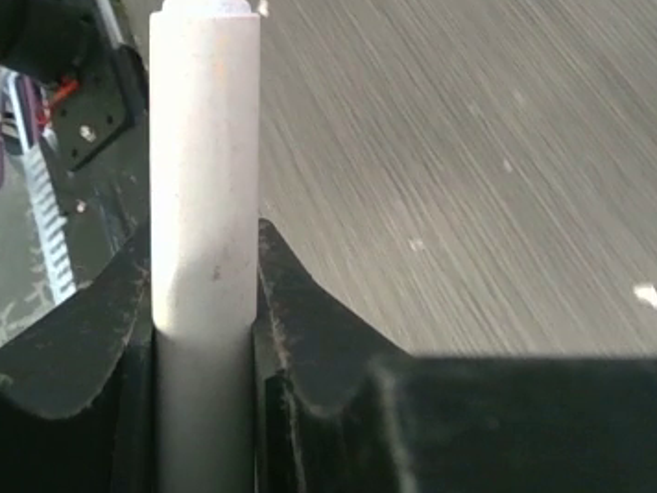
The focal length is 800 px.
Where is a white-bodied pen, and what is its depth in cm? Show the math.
Position in the image: (205, 23)
Opposite edges: (152, 193), (257, 193)
Apparent size = 257 - 152 = 105 px
True size: about 1.2 cm
Depth = focal length * true size / apparent size = 800 * 1.2 / 105 = 9.1 cm
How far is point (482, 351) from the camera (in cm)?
36.8
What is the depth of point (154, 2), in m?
0.58
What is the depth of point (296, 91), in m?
0.47
